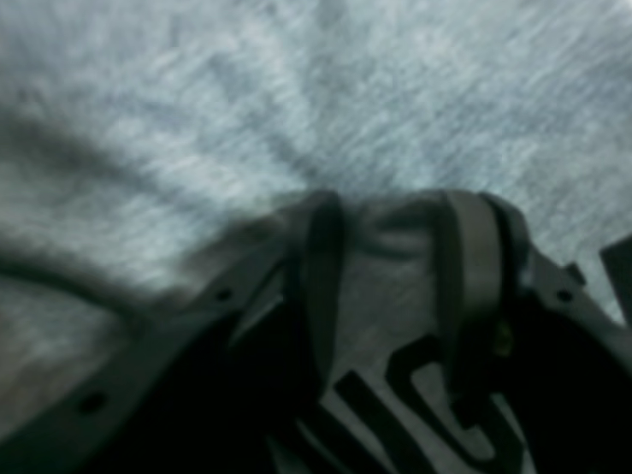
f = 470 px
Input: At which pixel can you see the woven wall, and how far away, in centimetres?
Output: not in this picture
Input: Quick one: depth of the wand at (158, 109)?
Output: not found
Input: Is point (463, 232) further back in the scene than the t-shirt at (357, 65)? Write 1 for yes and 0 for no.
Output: 0
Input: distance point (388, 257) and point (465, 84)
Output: ~5.5 cm
